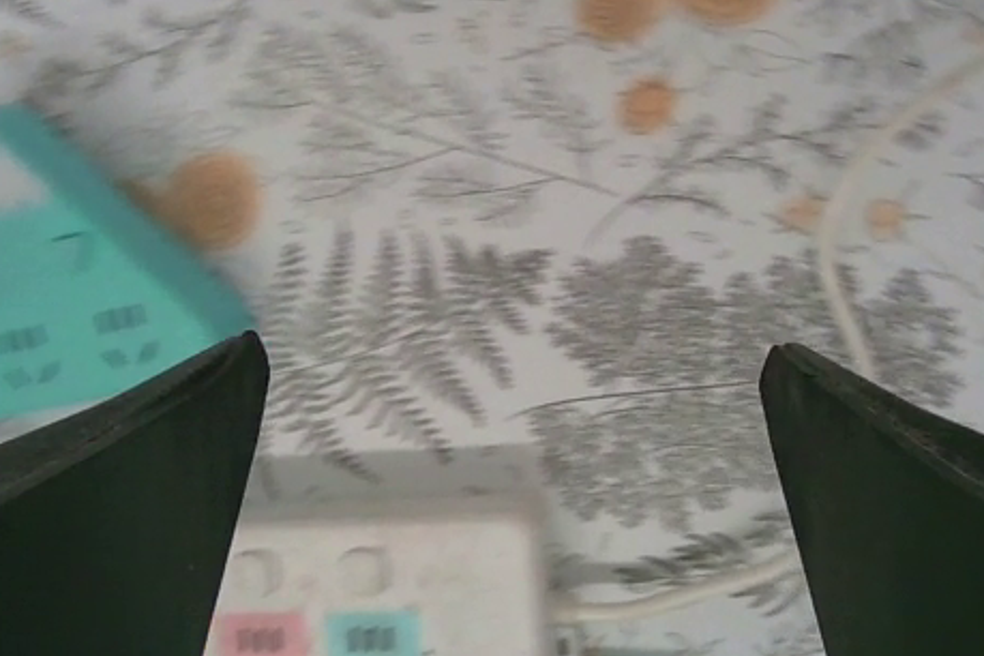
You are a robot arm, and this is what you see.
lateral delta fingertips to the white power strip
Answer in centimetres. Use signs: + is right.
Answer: -4
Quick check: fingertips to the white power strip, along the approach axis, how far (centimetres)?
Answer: 1
